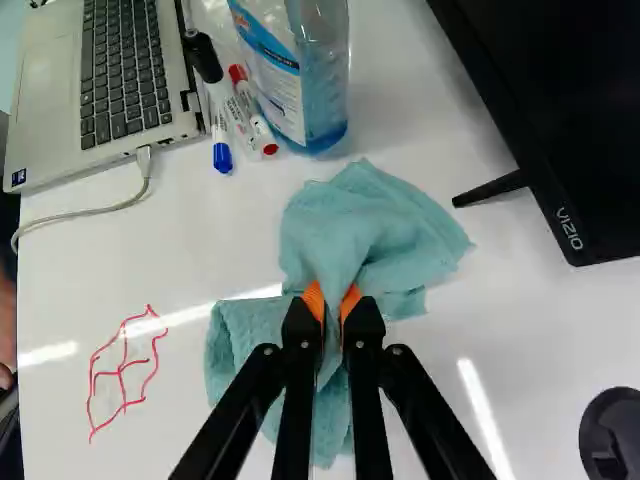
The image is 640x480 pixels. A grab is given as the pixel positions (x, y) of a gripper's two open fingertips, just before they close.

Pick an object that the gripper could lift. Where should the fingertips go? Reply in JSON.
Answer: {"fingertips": [[190, 78], [243, 75]]}

